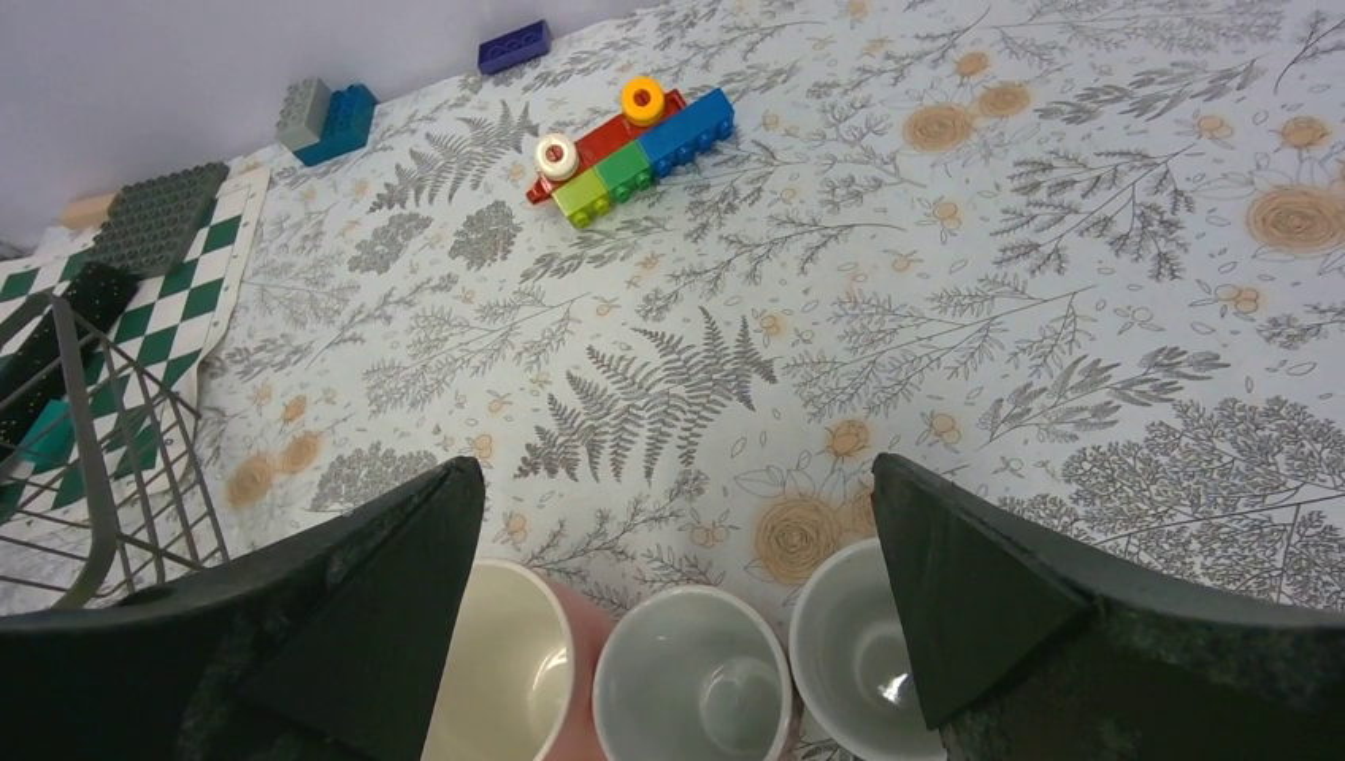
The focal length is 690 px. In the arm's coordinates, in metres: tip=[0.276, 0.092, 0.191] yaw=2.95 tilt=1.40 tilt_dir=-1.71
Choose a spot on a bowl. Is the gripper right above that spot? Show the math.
Bowl: at (847, 641)
Where the gripper would land: (813, 628)
Gap right in the image ≈ 0.016 m
Gap up in the image ≈ -0.011 m
Image right, in the arm's axes = (cos(yaw), sin(yaw)) = (cos(2.95), sin(2.95)) = (-0.982, 0.190)
Image up, in the arm's axes = (-sin(yaw), cos(yaw)) = (-0.190, -0.982)
Move = gap right * image right + gap up * image up = 0.016 * (-0.982, 0.190) + (-0.011) * (-0.190, -0.982) = (-0.014, 0.014) m
New position = tip + move = (0.276, 0.092) + (-0.014, 0.014) = (0.262, 0.106) m
Distance to move = sqrt((-0.014)^2 + 0.014^2) = 0.01980 m
Lined up (within 0.02 m)? 0.01980 < 0.02, so yes
